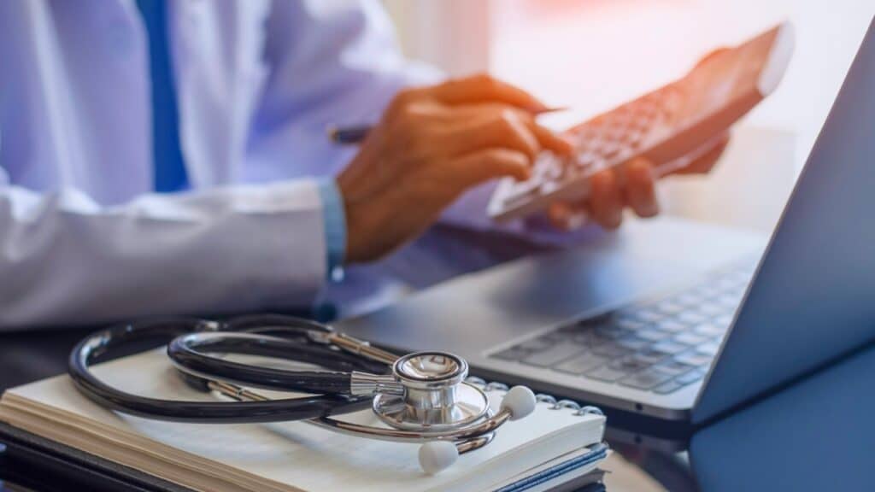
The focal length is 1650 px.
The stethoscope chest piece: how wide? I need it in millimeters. 40
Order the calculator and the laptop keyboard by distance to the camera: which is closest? laptop keyboard
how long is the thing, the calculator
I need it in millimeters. 199
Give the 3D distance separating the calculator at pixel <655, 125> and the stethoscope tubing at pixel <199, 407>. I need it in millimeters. 436
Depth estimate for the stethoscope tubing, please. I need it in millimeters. 605
